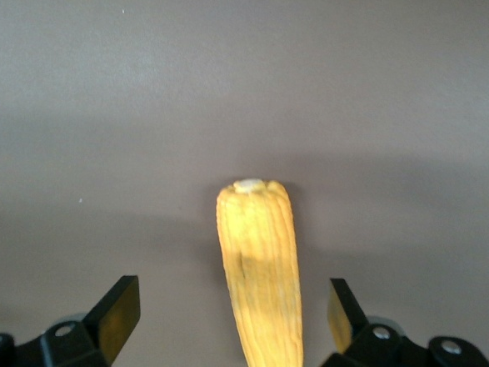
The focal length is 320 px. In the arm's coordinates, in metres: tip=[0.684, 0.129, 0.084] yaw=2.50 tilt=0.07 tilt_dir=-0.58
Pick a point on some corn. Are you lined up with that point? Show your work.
Corn: at (254, 214)
Spot straight below the gripper: (244, 254)
Gap right in the image ≈ 0.007 m
Gap up in the image ≈ 0.026 m
Image right, in the arm's axes = (cos(yaw), sin(yaw)) = (cos(2.50), sin(2.50)) = (-0.801, 0.598)
Image up, in the arm's axes = (-sin(yaw), cos(yaw)) = (-0.598, -0.801)
Move = gap right × image right + gap up × image up = 0.007 × (-0.801, 0.598) + 0.026 × (-0.598, -0.801) = (-0.021, -0.017) m
Target = tip + move = (0.684, 0.129) + (-0.021, -0.017) = (0.663, 0.112) m
Length of the move = √((-0.021)² + (-0.017)²) = 0.027 m
Lined up (within 0.02 m)? 0.027 ≥ 0.02, so no
